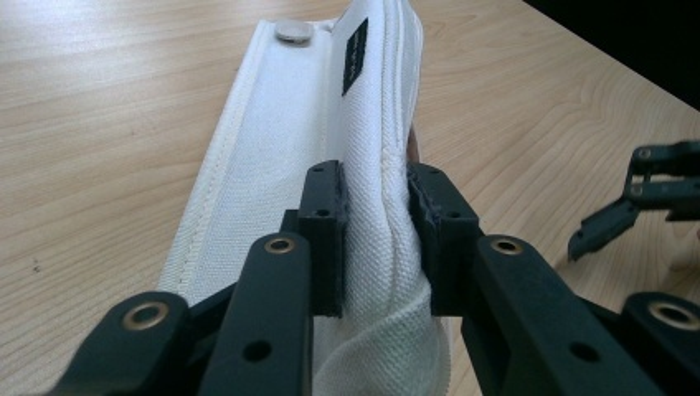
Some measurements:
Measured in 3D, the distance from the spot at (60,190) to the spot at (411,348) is one hundred sixty-nine millimetres.
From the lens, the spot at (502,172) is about two hundred sixty-two millimetres away.
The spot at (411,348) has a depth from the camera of eighty-three millimetres.
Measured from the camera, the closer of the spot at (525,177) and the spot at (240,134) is the spot at (240,134).
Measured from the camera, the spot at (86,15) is two hundred thirty-seven millimetres away.
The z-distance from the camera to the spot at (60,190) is one hundred sixty-one millimetres.
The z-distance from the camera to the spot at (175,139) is one hundred ninety-six millimetres.
